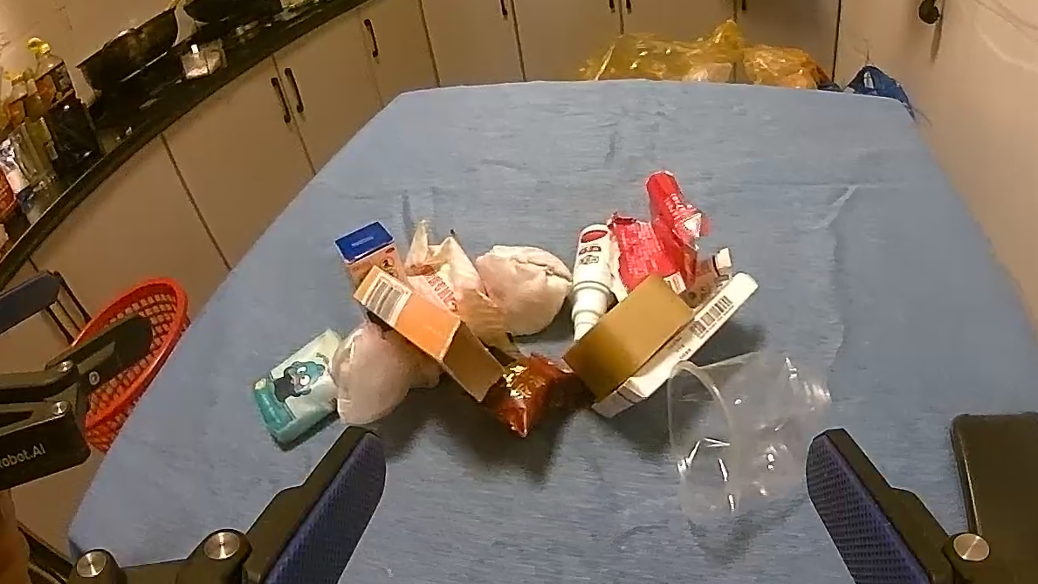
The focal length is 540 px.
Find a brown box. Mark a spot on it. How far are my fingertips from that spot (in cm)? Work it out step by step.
Where the fingertips would meet: at (600, 425), depth ~ 12.9 cm
Brown box: at (628, 337), depth ~ 26.9 cm
Forward = object depth - fingertip depth = 26.9 - 12.9 = 14.0 cm
Right of the fingertips ~ 1.6 cm
Down from the fingertips ~ -0.7 cm
Straight-line distance = sqrt(forward**2 + right**2 + down**2) = sqrt(14.0**2 + 1.6**2 + (-0.7)**2) = 14.1 cm
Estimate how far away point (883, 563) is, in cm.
7.2
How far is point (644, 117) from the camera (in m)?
0.58
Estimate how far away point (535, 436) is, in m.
0.30
